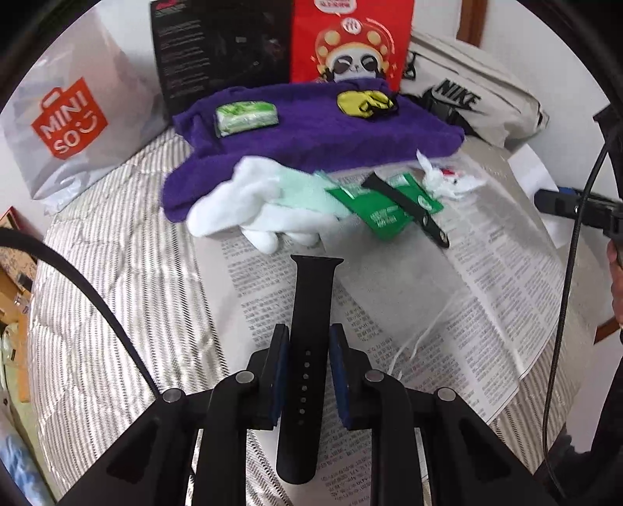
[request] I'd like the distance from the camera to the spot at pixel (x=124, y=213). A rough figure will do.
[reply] 8 in
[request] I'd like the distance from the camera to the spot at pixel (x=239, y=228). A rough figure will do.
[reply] 7 in
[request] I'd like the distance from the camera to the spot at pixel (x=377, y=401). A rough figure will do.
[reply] 3 in
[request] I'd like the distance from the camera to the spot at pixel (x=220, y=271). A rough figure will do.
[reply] 6 in
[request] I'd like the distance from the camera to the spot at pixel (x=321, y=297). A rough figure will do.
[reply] 5 in
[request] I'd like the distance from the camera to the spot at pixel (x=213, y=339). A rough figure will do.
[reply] 5 in
